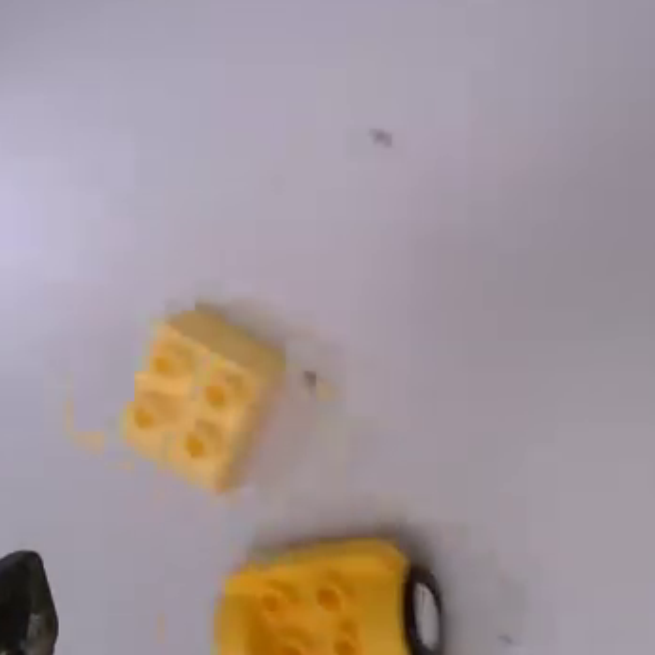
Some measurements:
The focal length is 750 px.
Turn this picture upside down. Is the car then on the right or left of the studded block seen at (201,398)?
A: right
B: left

B: left

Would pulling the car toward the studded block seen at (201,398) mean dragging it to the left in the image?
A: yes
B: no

A: yes

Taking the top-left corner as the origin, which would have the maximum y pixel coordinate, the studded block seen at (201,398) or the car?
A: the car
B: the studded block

A: the car

